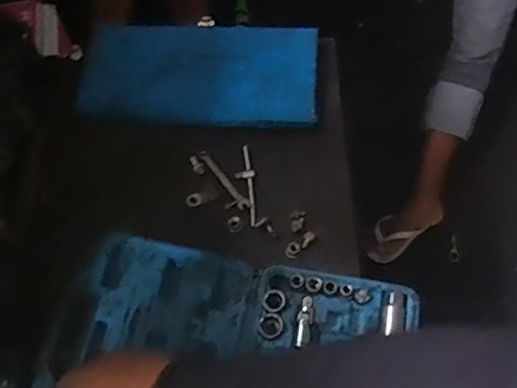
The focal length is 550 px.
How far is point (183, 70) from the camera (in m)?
0.728
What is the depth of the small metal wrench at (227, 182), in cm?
69.7
